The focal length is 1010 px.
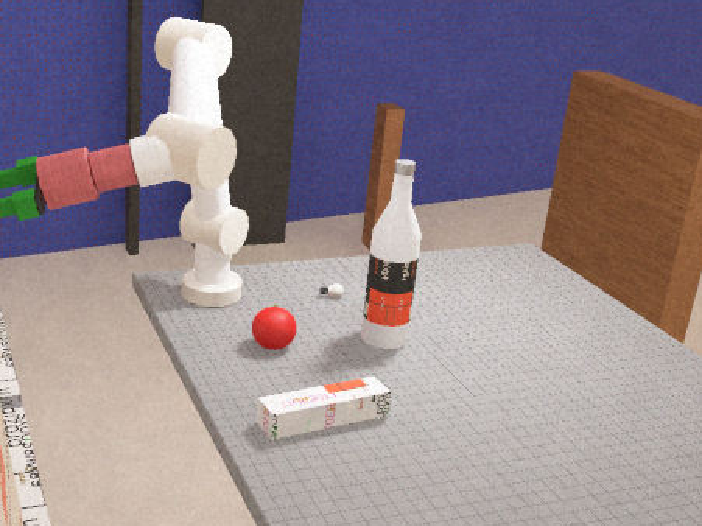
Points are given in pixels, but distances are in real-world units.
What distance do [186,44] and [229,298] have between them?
1.491 feet

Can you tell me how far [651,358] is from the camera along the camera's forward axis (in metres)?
1.70

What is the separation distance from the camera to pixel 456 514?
1241 mm

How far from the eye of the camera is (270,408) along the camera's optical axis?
4.414ft

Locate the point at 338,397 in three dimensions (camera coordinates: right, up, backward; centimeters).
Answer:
(-1.8, -18.5, -139.1)

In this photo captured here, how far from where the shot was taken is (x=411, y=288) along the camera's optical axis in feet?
5.28

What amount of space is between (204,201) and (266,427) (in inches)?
17.62

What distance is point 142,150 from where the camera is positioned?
1.22 m

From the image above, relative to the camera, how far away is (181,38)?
1484 millimetres

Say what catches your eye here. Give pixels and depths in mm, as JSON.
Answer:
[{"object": "box", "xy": [322, 406], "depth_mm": 1370}, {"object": "bottle", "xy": [393, 266], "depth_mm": 1576}]

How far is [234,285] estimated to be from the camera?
1714 mm

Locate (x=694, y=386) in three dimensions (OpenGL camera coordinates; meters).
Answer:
(0.532, -0.192, -1.619)

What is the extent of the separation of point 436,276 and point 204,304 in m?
0.47

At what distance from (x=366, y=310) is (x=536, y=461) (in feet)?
1.27

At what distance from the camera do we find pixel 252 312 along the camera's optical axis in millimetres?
1706
